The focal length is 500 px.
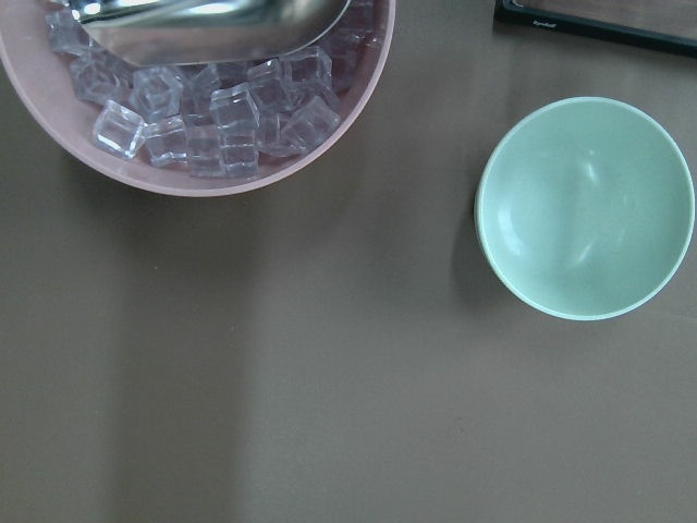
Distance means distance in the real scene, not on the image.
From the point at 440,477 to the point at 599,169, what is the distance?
0.802 feet

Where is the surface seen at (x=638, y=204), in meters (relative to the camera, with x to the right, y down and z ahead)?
(0.193, -0.037, 0.336)

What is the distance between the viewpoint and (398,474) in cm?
36.2

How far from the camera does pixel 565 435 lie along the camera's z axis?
0.37 metres

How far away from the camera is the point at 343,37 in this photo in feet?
0.95

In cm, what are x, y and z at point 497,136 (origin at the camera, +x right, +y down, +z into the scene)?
(10.5, -8.8, 35.8)

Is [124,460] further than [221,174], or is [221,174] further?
[124,460]

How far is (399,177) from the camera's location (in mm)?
355

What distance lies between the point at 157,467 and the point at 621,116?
384 millimetres

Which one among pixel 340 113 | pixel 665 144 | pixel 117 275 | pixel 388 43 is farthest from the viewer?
pixel 117 275

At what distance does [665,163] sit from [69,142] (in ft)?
1.13

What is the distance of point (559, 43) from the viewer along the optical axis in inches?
14.10

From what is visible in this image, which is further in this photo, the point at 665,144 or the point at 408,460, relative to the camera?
the point at 408,460

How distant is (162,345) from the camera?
34.9 cm

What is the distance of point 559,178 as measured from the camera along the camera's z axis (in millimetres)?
353

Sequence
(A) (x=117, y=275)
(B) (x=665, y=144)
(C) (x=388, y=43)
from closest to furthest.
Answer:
(C) (x=388, y=43) → (B) (x=665, y=144) → (A) (x=117, y=275)

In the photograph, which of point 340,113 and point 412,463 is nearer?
point 340,113

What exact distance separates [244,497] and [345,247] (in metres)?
0.19

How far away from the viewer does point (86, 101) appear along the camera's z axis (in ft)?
0.95

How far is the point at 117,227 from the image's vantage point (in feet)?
1.13

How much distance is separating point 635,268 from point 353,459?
23.1cm

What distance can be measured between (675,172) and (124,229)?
14.15 inches

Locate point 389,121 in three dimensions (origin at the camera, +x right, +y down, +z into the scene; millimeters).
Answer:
(28, -97, 353)
